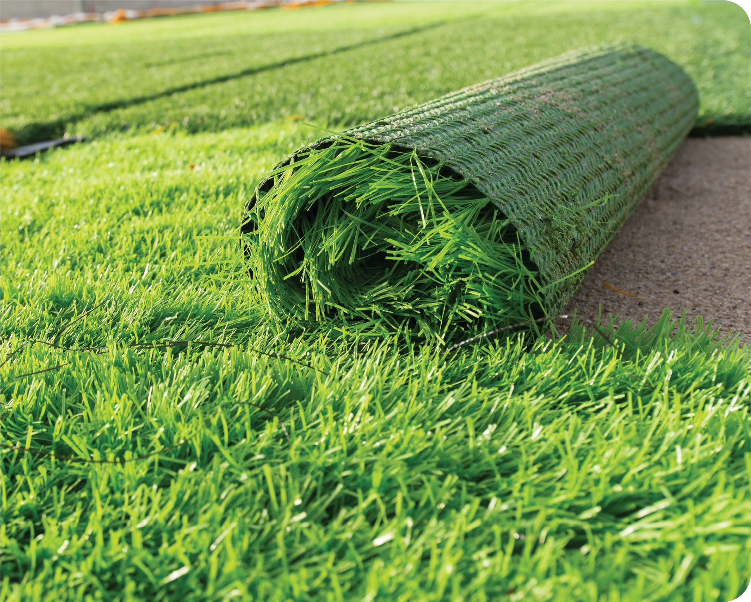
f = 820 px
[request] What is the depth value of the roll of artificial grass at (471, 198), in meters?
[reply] Approximately 1.089 meters.
